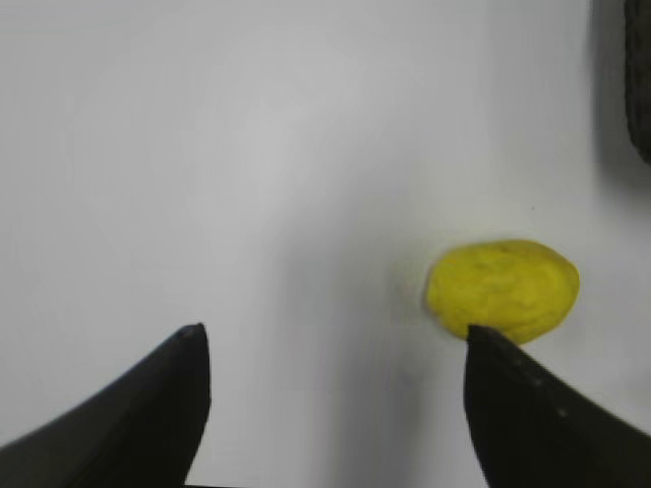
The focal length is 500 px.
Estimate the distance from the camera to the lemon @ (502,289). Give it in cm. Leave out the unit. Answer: 27.5
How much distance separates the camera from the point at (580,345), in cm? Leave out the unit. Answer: 33.1
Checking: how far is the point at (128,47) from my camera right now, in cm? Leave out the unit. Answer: 32.9
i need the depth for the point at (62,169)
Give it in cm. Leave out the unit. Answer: 34.0
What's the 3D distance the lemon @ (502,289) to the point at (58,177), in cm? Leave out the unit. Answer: 29.4
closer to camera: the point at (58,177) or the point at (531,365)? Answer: point at (531,365)
